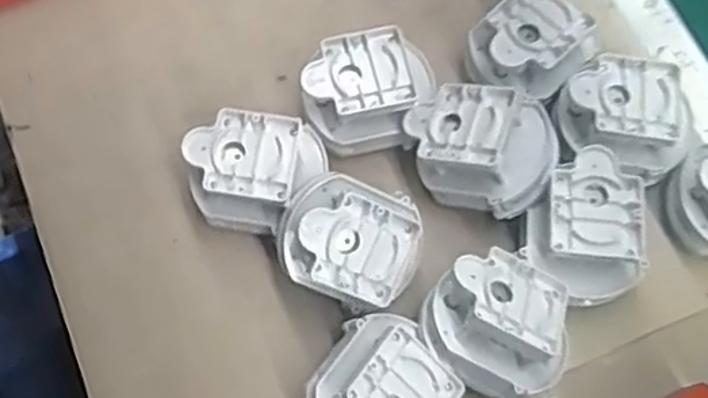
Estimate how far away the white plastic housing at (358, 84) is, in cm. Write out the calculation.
Endpoints: (300, 91), (434, 91)
Real size ≈ 7.2 cm
Apparent size = 434 - 300 = 134 px
Focal length ≈ 800 px
Depth = focal length · real size / apparent size = 800 · 7.2 / 134 = 43.0 cm
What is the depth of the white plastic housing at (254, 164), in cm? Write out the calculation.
Endpoints: (181, 158), (328, 159)
Real size ≈ 7.6 cm
Apparent size = √((328 - 181)² + (159 - 158)²) = 147 px
Depth = focal length · real size / apparent size = 800 · 7.6 / 147 = 41.4 cm
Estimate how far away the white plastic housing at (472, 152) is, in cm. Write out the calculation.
Endpoints: (411, 151), (560, 151)
Real size ≈ 7.7 cm
Apparent size = 560 - 411 = 149 px
Depth = focal length · real size / apparent size = 800 · 7.7 / 149 = 41.3 cm
